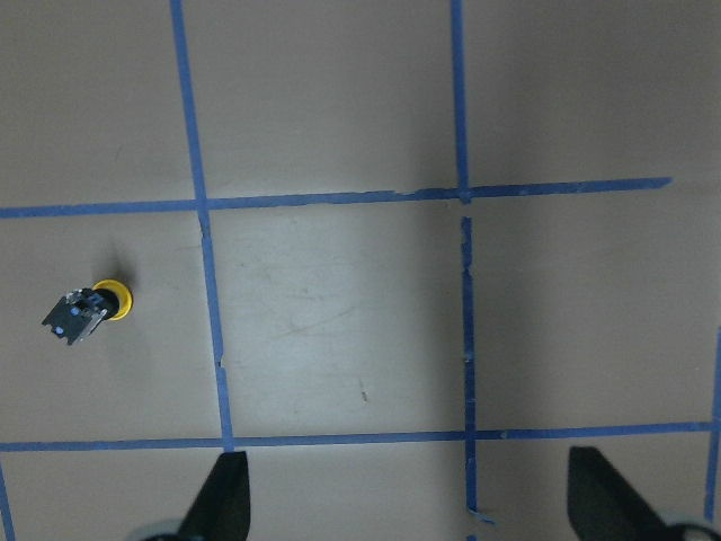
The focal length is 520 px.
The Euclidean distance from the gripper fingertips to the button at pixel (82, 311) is 360 mm.
